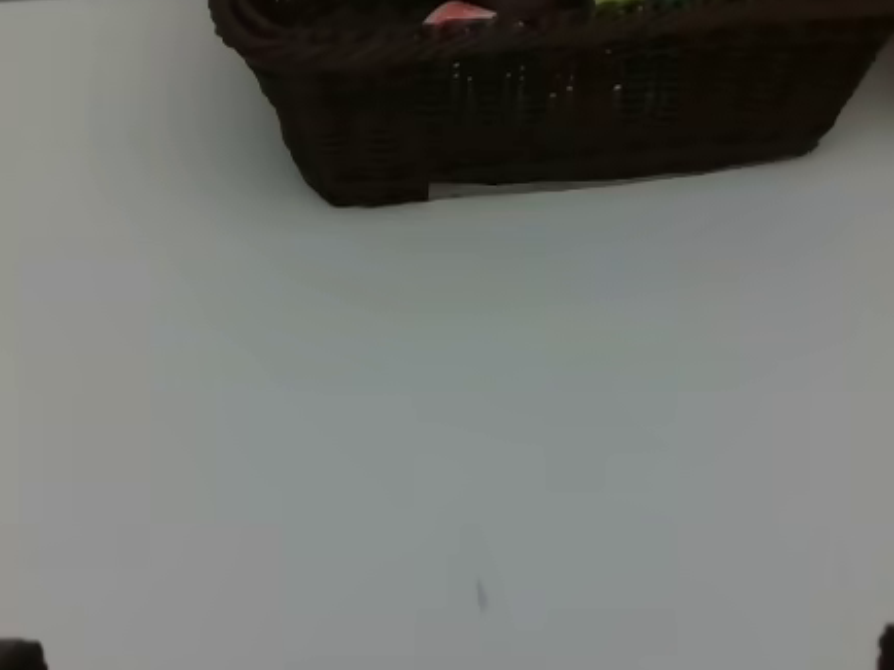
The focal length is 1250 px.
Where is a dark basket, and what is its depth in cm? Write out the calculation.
Position in the image: (579, 93)
Edges: (219, 35), (890, 35)
Size in pixels = 890 - 219 = 671 px
Real size ≈ 26.6 cm
Distance = focal length × real size / size in pixels = 1250 × 26.6 / 671 = 49.6 cm
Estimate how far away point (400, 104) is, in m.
0.495
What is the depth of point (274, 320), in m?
0.503
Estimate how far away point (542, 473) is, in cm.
45.3
